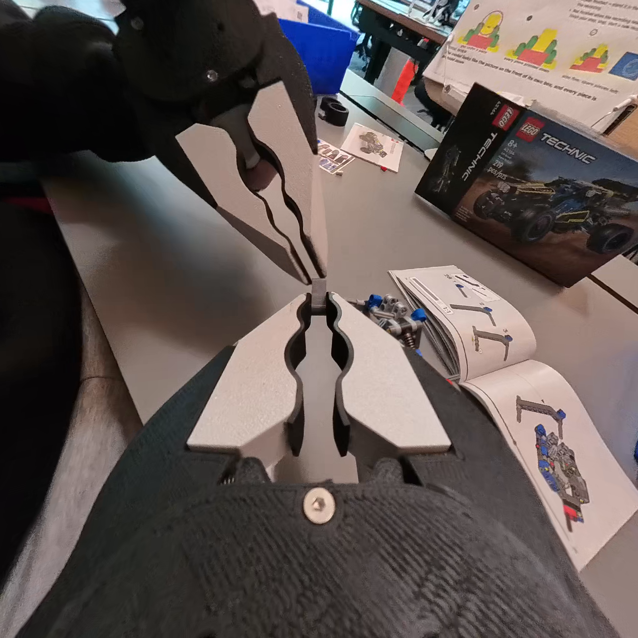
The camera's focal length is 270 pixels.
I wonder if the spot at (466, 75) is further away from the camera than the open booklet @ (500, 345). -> Yes
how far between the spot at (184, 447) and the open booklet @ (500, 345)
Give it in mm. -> 278mm
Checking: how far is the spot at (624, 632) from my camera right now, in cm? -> 16.3cm
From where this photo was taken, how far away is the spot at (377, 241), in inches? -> 13.0in
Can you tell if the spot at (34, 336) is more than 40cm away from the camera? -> No
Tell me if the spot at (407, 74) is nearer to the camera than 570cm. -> Yes
